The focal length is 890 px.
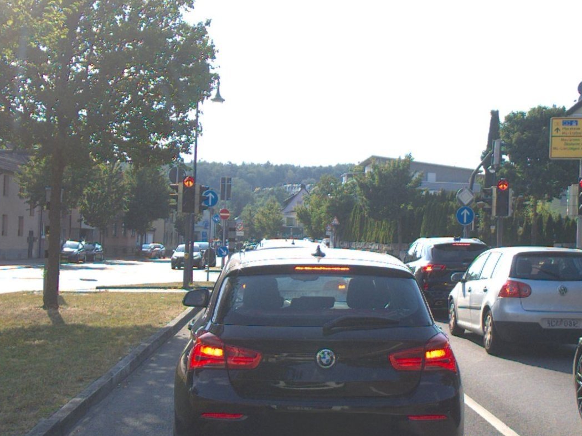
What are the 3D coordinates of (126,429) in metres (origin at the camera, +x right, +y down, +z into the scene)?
(-1.34, 1.64, 7.22)

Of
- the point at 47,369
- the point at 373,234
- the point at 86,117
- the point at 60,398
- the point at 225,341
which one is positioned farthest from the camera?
the point at 373,234

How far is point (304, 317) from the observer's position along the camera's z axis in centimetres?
499

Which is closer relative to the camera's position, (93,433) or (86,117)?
(93,433)

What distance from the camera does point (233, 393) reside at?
193 inches

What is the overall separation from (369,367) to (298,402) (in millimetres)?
438

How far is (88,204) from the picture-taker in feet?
249

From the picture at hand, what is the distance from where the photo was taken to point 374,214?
62.3m

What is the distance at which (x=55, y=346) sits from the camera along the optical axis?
11.6 meters

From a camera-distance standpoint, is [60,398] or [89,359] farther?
[89,359]

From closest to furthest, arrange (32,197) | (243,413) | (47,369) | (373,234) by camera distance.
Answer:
(243,413)
(47,369)
(32,197)
(373,234)

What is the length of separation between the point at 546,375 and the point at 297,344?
6.38 m

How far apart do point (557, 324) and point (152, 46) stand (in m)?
8.08

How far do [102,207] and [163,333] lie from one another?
64.4 m

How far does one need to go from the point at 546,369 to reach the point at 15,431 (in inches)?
270

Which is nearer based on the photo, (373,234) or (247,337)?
(247,337)

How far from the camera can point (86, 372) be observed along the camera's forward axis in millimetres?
9157

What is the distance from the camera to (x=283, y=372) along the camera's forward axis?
15.7 ft

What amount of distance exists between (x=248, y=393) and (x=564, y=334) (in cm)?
813

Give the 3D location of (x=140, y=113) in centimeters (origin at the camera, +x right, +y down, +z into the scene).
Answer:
(-299, -199, 1776)

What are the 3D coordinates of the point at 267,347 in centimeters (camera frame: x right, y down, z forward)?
(-13, 69, 498)

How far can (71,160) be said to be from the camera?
15687mm

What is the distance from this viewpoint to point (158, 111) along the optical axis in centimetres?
1891
